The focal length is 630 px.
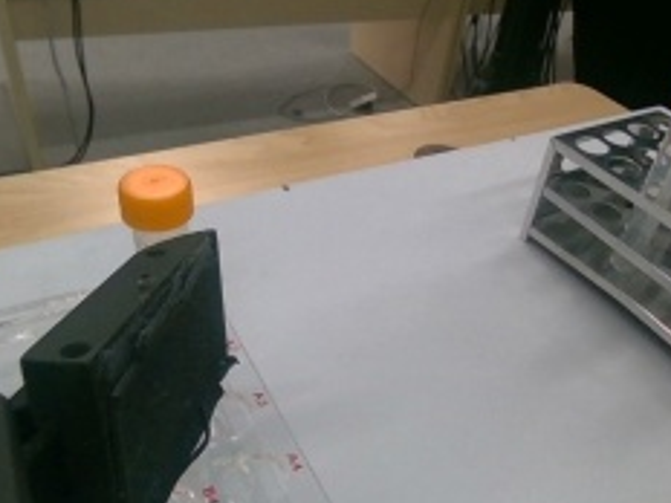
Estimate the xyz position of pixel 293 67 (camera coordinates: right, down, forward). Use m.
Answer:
(-0.142, -0.653, 2.265)

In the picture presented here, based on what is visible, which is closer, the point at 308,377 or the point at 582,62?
the point at 308,377

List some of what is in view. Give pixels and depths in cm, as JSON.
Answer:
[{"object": "metal rack", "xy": [652, 221], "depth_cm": 31.2}]

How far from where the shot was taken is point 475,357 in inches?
12.19

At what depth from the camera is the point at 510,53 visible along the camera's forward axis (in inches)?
58.55

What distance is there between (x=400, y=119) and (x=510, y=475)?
35.8 centimetres

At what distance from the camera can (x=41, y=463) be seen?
0.072 metres

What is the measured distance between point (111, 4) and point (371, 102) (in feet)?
2.985

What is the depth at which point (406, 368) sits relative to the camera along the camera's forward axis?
0.301 m

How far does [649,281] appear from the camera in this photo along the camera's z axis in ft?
1.077

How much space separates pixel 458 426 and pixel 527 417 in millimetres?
35

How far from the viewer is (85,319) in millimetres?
80

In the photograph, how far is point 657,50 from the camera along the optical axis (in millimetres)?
1225

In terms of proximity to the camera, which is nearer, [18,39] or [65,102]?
[18,39]

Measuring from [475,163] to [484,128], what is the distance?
0.341ft

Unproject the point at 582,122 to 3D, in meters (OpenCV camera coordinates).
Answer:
(0.237, -0.123, 0.581)

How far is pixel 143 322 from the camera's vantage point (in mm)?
81

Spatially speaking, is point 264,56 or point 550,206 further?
point 264,56
